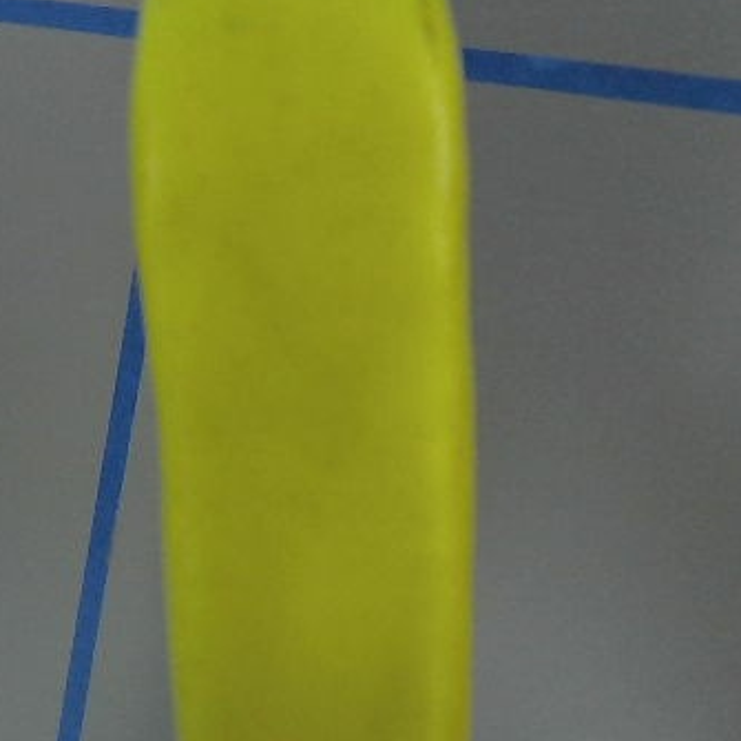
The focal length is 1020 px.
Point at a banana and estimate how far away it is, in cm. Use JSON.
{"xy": [299, 71], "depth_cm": 10.8}
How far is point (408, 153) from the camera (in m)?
0.110
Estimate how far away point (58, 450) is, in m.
0.402
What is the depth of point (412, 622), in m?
0.122
